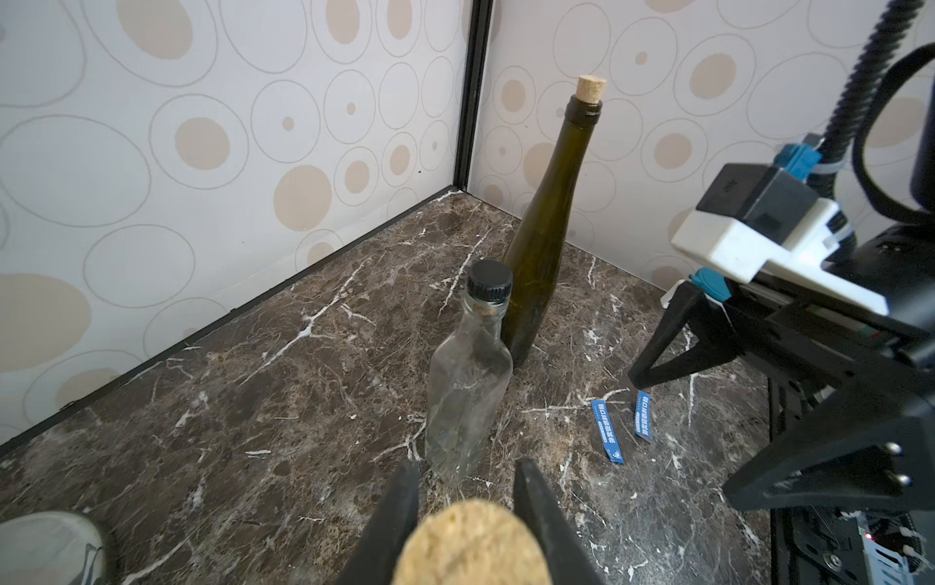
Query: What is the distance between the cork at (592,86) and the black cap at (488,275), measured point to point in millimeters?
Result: approx 180 millimeters
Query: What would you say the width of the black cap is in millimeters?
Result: I'd estimate 27 millimeters.
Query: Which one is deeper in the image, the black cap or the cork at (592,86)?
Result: The cork.
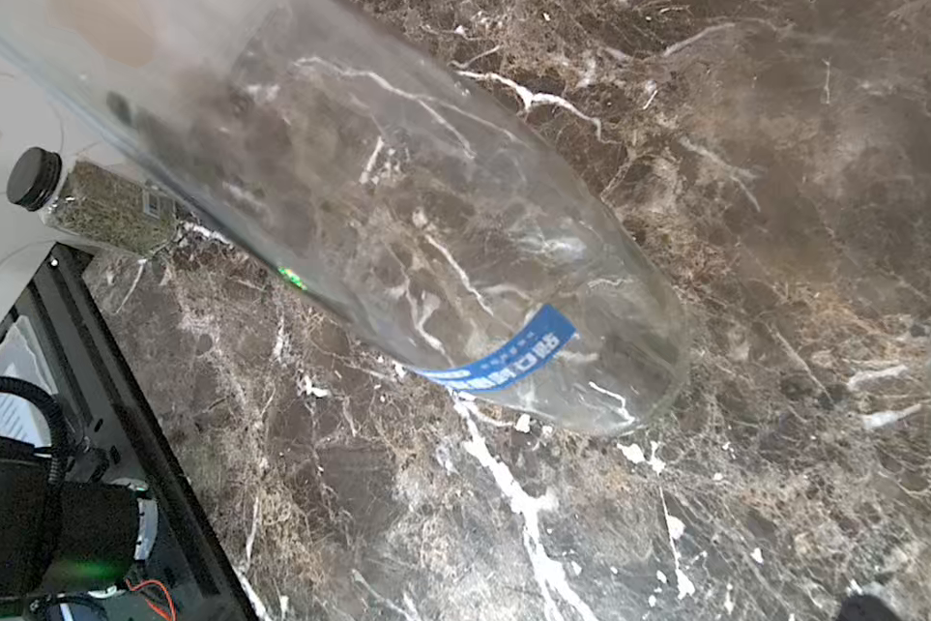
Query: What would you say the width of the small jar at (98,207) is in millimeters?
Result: I'd estimate 60 millimeters.
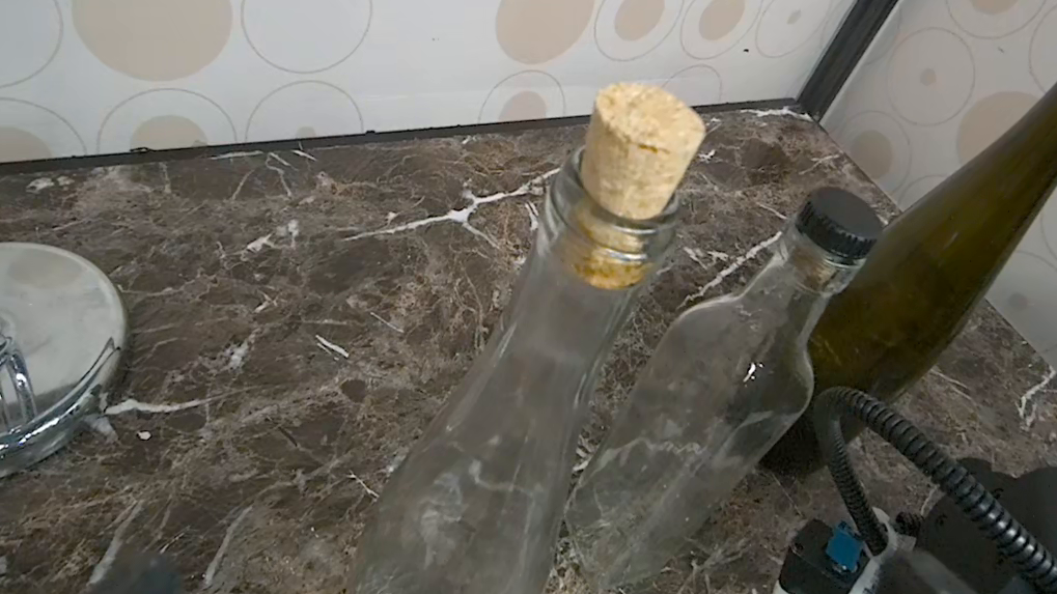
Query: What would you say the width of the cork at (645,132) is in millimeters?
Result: I'd estimate 20 millimeters.
